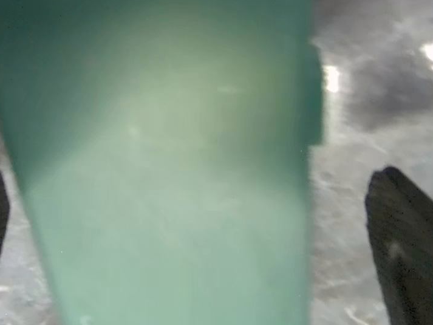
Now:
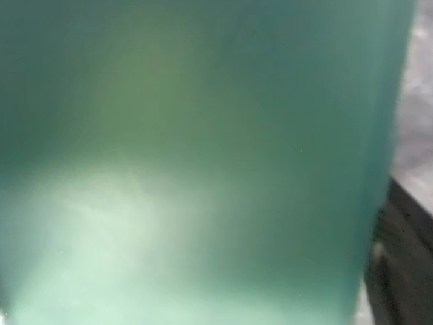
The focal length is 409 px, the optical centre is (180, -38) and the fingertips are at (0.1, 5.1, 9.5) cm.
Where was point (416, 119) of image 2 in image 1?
[371, 89]
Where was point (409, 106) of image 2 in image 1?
[363, 77]
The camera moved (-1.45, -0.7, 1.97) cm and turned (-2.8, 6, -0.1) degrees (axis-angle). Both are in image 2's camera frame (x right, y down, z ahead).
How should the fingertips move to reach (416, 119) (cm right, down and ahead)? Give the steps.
Same point in image 1: (371, 89)
Lens distortion: small
Without the rotation = (371, 89) rotated by (2.8, -6, 0.1) degrees = (319, 63)
Parallax in x = 319 - 416 = -97 px
Pixels from centre = 319 - 180 = 139 px
Depth = (focal length * move right - pixels from centre * move ahead) / parallax = (409 * (-1.45) - 139 * 1.97) / (-97) = (-593.05 - 273.83) / (-97) = -866.88 / (-97) = 8.9 cm
Right of the camera ~ 5.2 cm
Down from the camera ~ 3.2 cm
From the fingertips = (right, down, depth) - fingertips = (5.2, 3.2, 8.9) - (0.1, 5.1, 9.5) = (5.1, -1.9, -0.6) cm
Between the fingers? no
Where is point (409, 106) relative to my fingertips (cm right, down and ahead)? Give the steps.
Same point in image 1: (363, 77)
Lens distortion: small
Without the rotation = (363, 77) rotated by (2.8, -6, 0.1) degrees = (312, 52)
Parallax in x = 312 - 409 = -97 px
Pixels from centre = 312 - 180 = 132 px
Depth = (focal length * move right - pixels from centre * move ahead) / parallax = (409 * (-1.45) - 132 * 1.97) / (-97) = (-593.05 - 260.04) / (-97) = -853.09 / (-97) = 8.8 cm
Right of the camera ~ 4.9 cm
Down from the camera ~ 2.9 cm
From the fingertips = (right, down, depth) - fingertips = (4.9, 2.9, 8.8) - (0.1, 5.1, 9.5) = (4.8, -2.2, -0.7) cm
Between the fingers? no
